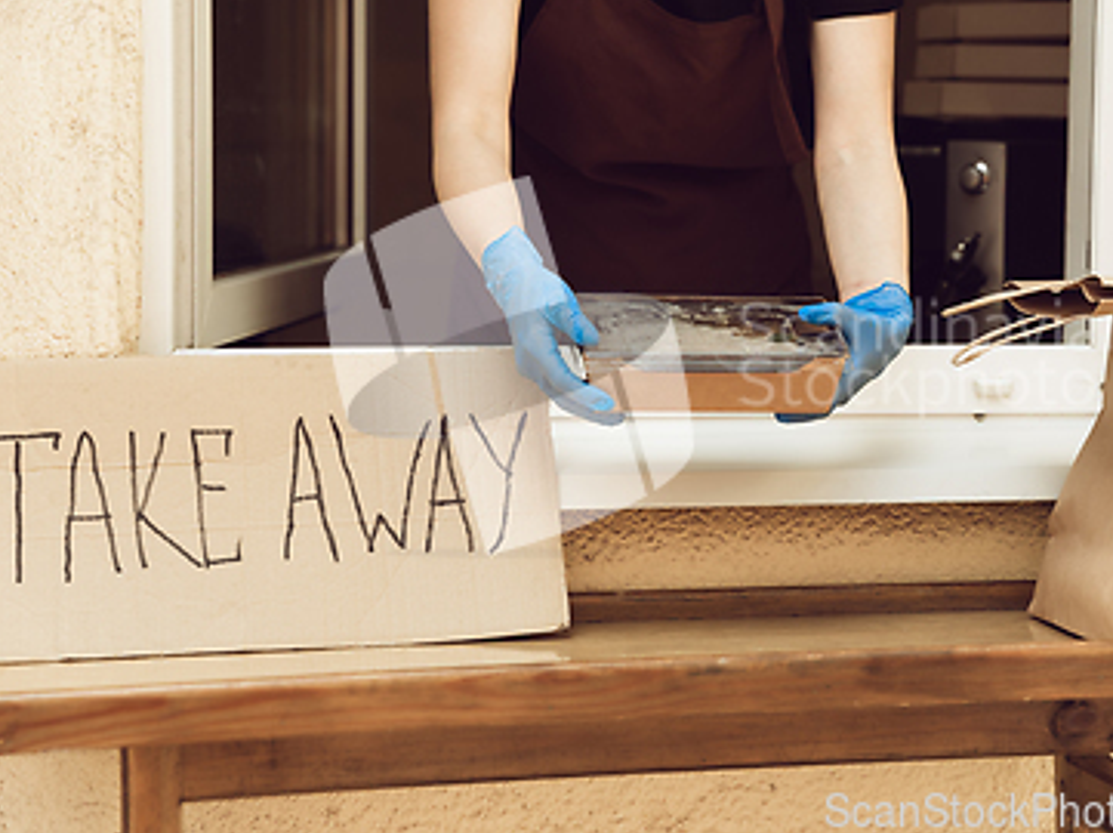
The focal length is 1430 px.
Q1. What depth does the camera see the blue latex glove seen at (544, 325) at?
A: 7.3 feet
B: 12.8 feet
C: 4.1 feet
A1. C

